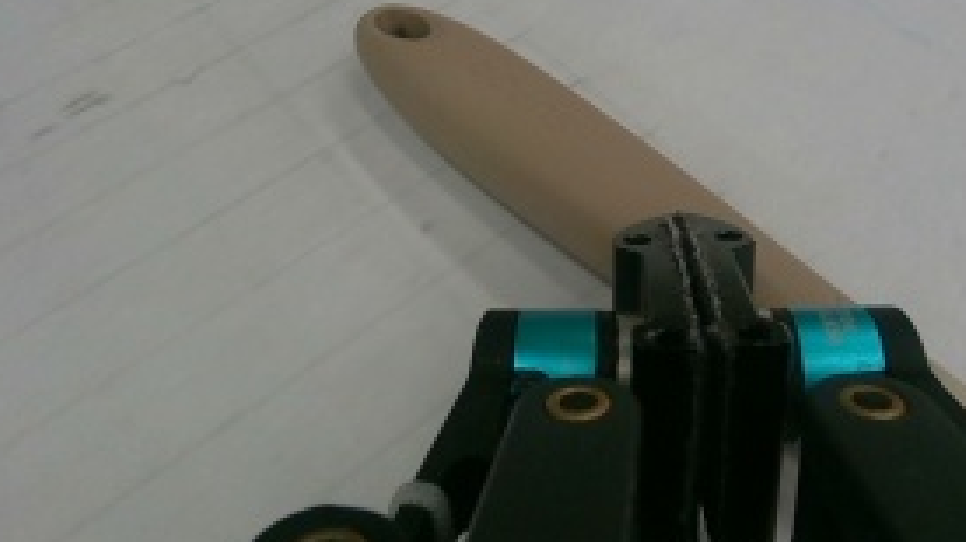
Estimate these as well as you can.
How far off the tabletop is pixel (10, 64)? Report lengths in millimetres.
Its height is 0 mm.
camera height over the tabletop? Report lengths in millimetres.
The camera is at 105 mm.
